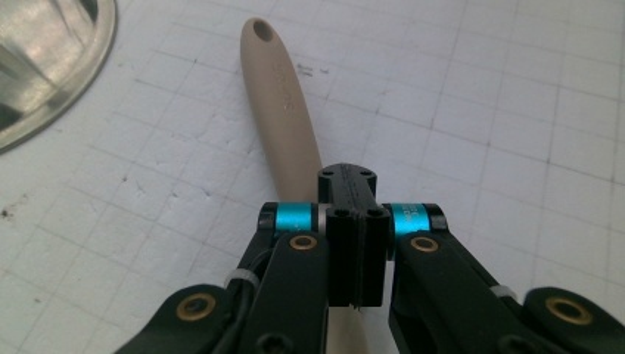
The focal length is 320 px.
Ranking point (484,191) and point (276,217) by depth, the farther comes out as point (484,191).
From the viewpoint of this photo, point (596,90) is 14 centimetres away.
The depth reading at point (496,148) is 13 centimetres.
